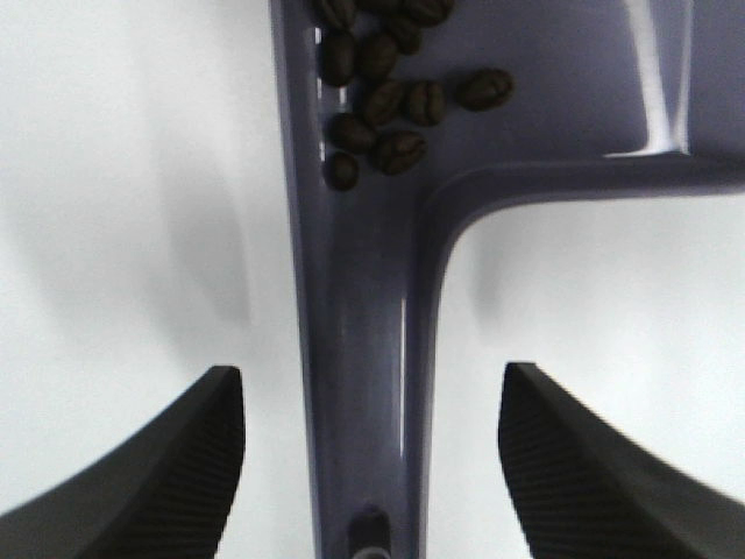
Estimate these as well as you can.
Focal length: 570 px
The along-axis distance from the fingertips to the dustpan handle at x=360, y=384 works out to 5.4 cm.
The along-axis distance from the fingertips to the coffee beans at x=384, y=99 works out to 4.6 cm.
The lateral offset of the coffee beans at x=384, y=99 from the gripper fingertips is 0.4 cm to the right.
In the tool frame, the up-or-down offset from the tool line to the coffee beans at x=384, y=99 is 5.8 cm up.
